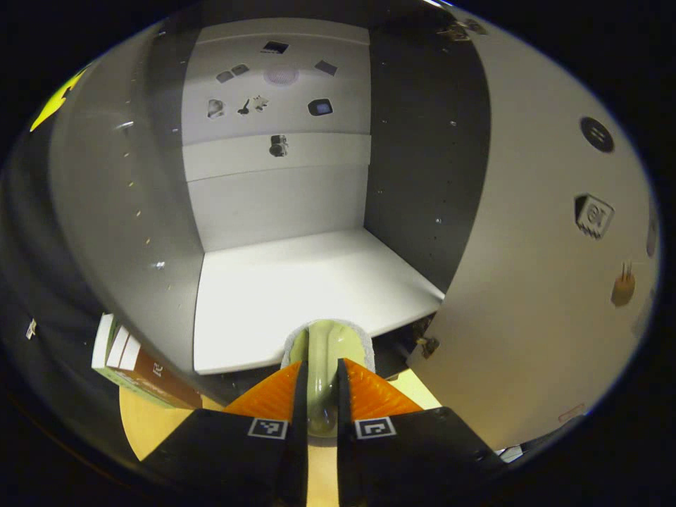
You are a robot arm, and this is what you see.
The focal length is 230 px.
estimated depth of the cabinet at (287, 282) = 0.350 metres
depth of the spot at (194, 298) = 0.274 metres
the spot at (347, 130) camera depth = 0.411 metres
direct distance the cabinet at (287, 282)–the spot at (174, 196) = 0.234 metres
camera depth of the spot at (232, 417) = 0.058 metres
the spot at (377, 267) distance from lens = 0.398 metres
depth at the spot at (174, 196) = 0.253 metres
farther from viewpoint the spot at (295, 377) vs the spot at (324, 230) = the spot at (324, 230)
